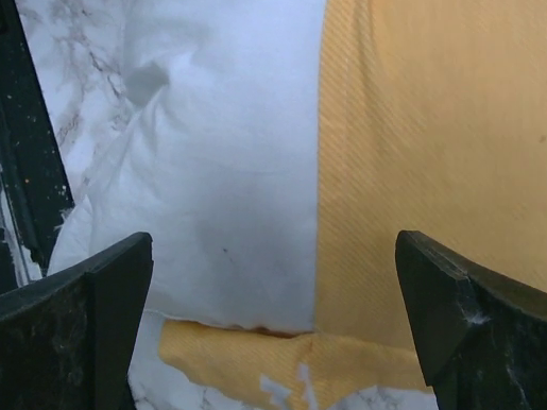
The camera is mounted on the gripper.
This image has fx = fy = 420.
How far is the surface at (392, 227) from me, looking through this camera? Write numbers in words.

seven inches

Depth check: which is nearer the camera, the surface at (252, 180) or the surface at (537, 364)?

the surface at (537, 364)

closer one? the surface at (165, 191) / the surface at (315, 70)

the surface at (315, 70)

The surface at (261, 250) closer than 10 inches to the lens? (Y/N)

Y

From the surface at (315, 70), how far is the surface at (392, 227)? Write numbers in words.

three inches

